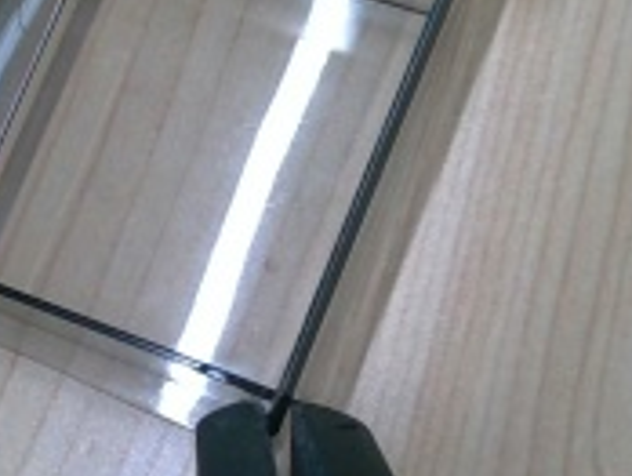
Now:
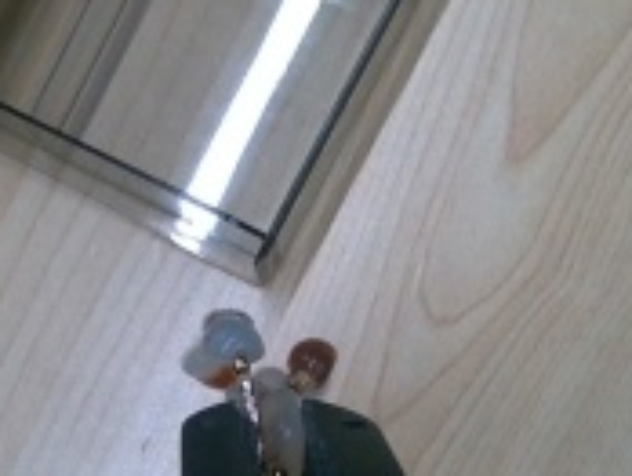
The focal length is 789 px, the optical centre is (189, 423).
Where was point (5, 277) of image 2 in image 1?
out of view
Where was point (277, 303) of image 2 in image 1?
out of view
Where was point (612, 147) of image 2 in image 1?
out of view
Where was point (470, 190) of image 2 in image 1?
out of view
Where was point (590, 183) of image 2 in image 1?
out of view
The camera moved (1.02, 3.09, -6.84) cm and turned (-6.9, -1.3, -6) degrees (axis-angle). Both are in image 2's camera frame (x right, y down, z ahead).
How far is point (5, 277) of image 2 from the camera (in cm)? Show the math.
Match in image 1: out of view, so can't triangulate
Estimated depth ≈ 20.6 cm
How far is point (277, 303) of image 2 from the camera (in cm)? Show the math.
Match in image 1: out of view, so can't triangulate
Estimated depth ≈ 19.5 cm
